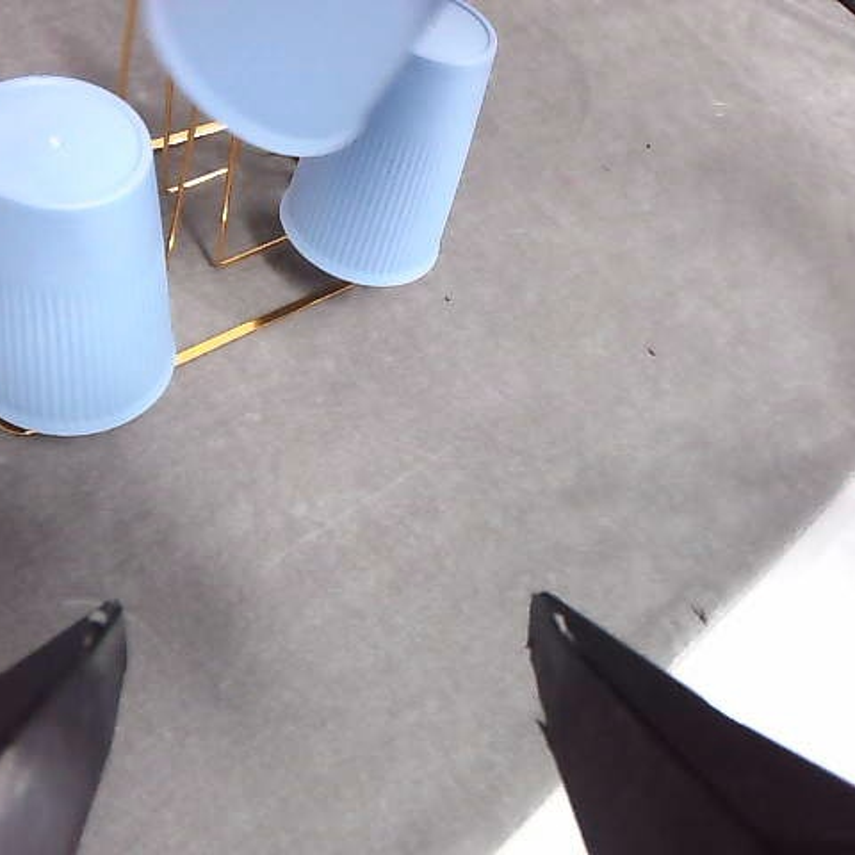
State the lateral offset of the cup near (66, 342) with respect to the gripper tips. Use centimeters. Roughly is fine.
left 9 centimeters
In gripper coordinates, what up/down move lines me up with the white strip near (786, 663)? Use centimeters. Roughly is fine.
down 18 centimeters
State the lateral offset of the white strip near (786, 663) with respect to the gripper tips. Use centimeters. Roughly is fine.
right 22 centimeters
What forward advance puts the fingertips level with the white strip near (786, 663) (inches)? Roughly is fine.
9 inches
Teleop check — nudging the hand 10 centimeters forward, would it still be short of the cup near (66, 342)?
yes
